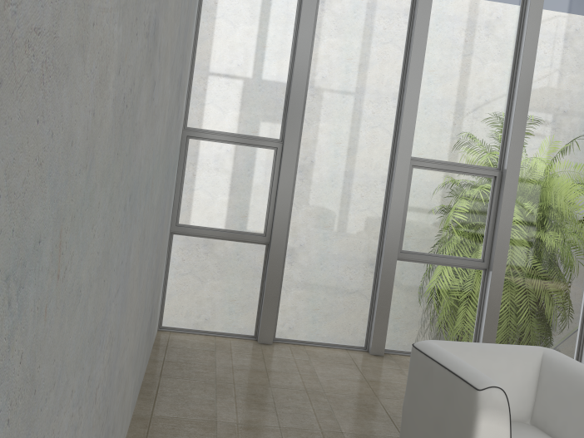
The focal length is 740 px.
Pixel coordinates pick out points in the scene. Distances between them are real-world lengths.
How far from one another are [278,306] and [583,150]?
2.86 meters

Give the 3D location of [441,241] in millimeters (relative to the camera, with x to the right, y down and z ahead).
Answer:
(1232, 183, 6108)

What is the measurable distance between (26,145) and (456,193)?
537cm

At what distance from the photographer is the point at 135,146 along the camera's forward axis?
2394 mm

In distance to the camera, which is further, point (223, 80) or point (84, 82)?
point (223, 80)

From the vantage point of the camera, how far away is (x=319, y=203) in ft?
19.6

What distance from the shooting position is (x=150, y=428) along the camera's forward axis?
394cm

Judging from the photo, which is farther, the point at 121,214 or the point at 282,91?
the point at 282,91

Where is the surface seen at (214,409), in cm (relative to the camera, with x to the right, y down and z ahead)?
(-45, 110, 434)

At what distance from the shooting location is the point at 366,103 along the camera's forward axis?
5.92 meters

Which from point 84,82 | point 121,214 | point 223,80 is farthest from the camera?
point 223,80

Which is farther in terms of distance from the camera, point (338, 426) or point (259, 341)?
point (259, 341)

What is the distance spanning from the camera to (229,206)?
5.89 metres

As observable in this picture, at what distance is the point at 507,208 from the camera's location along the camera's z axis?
602 centimetres

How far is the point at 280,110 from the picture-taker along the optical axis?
5857mm

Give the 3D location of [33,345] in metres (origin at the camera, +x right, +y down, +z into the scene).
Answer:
(-0.42, 0.21, 1.22)

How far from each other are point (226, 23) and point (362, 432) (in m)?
3.25

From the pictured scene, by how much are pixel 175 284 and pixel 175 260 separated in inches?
7.6

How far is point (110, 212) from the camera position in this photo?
77.9 inches

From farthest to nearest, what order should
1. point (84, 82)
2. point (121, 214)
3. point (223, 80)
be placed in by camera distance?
point (223, 80) → point (121, 214) → point (84, 82)

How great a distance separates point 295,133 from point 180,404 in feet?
7.73

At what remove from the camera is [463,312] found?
6.19 m

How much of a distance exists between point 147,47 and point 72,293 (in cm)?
110
